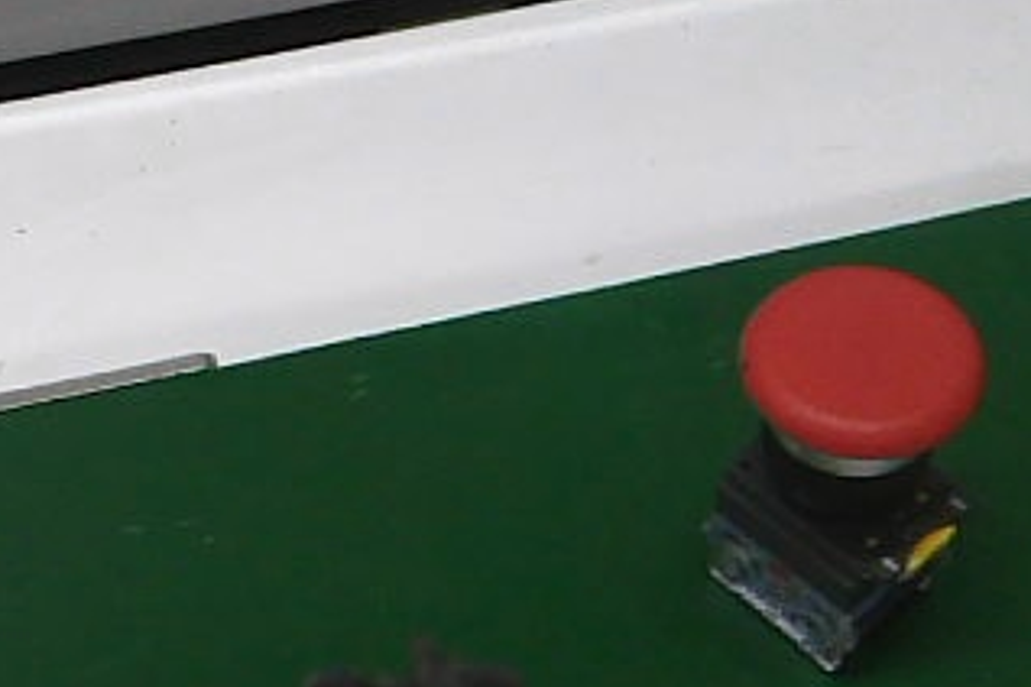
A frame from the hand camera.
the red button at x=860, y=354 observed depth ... 24.8 centimeters
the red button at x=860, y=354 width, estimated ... 3.6 centimeters
